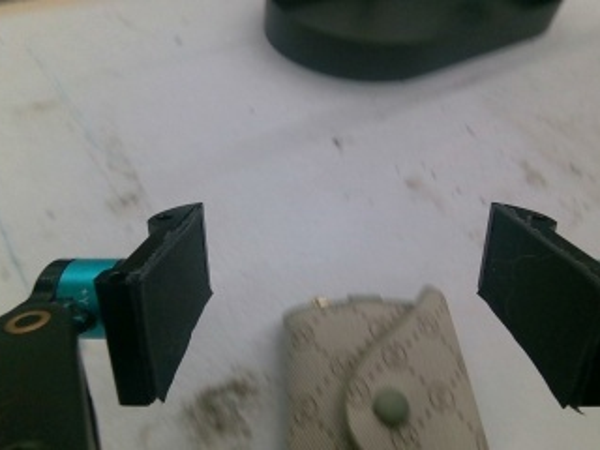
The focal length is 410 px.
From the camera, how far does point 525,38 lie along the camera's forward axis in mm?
343

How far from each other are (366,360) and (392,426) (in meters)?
0.02

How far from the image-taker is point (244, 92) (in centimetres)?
26.8

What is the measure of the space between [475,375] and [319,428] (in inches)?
2.70

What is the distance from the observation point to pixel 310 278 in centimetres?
18.2

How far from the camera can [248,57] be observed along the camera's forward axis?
0.975 ft

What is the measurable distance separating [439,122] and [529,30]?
0.16m

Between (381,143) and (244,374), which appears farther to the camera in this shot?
(381,143)

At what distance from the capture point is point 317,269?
18.6cm

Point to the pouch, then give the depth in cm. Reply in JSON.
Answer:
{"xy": [387, 374], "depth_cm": 13.8}

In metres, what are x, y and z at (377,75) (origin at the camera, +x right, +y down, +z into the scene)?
(0.054, -0.104, 0.281)

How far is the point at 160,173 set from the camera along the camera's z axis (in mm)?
217

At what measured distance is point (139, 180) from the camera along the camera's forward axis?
0.697 ft

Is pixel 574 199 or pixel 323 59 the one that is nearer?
pixel 574 199

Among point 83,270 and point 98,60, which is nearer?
point 83,270

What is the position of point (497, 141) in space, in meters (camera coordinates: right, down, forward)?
(0.125, -0.053, 0.254)

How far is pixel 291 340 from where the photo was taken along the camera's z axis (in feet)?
0.50

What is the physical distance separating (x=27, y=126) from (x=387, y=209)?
0.21 m
